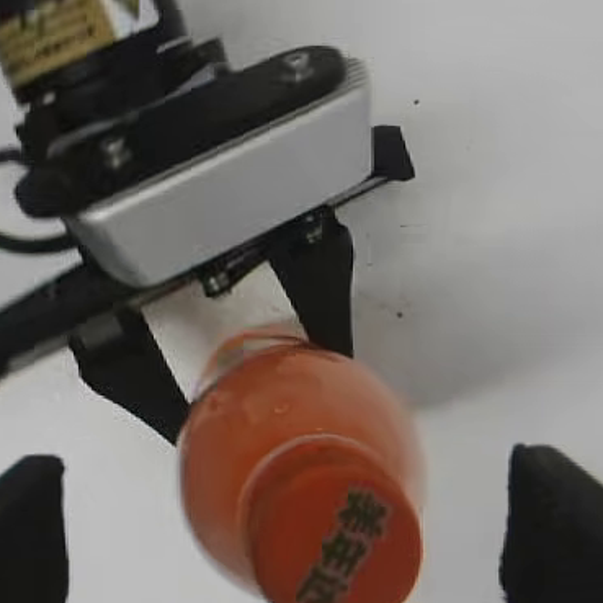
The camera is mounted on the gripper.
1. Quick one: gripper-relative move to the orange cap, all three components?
1cm to the right / 1cm down / 1cm forward
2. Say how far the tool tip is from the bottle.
about 2cm
